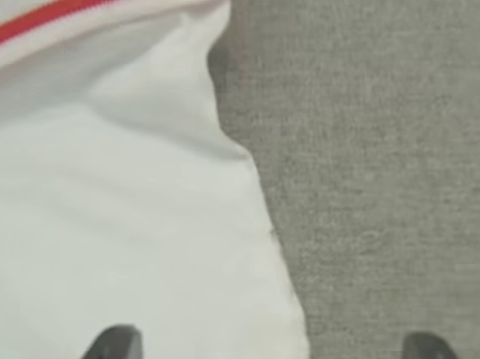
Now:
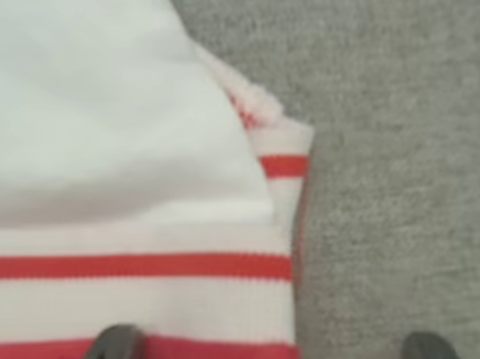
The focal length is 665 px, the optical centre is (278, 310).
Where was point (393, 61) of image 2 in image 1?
[357, 149]
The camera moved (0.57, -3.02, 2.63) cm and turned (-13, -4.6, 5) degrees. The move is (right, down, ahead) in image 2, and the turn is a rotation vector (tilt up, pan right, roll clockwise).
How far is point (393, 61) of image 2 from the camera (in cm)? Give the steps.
Same point in image 1: (357, 149)
Lens distortion: small
Corrected for the turn = (357, 149) rotated by (13, 4.6, -5) degrees = (399, -36)
Parallax in y = -36 − 61 = -97 px
Pixels from centre = -36 − 310 = -346 px
Depth = (focal length × move down − pixels from centre × move ahead) ÷ parallax = (665 × (-3.02) − (-346) × 2.63) ÷ (-97) = (-2008.3 − (-909.98)) ÷ (-97) = -1098.32 ÷ (-97) = 11.3 cm
